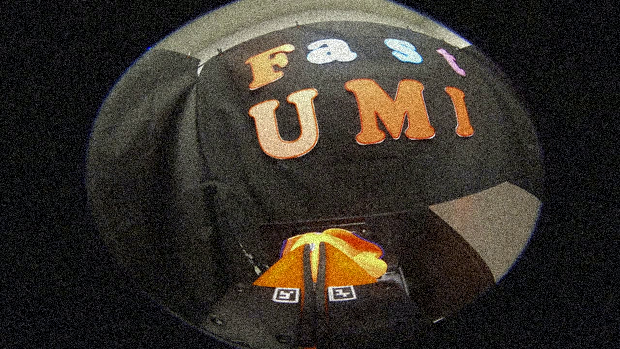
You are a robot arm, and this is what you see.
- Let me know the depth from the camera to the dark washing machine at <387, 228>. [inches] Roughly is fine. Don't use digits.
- Fourteen inches
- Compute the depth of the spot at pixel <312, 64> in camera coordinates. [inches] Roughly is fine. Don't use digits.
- Twenty-two inches
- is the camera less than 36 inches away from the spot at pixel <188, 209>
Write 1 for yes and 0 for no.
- 1
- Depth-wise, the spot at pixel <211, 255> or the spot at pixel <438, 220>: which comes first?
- The spot at pixel <438, 220>
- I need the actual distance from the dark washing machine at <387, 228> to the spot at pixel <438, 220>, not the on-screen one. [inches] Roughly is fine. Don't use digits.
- Five inches
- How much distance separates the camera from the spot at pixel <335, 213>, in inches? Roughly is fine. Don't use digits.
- Twenty-nine inches
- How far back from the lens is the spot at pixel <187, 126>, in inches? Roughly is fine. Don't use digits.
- Twenty-three inches
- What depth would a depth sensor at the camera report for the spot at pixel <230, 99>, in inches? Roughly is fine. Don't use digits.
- Twenty-six inches
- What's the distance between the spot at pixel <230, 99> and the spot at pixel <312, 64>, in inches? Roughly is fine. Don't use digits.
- Eighteen inches
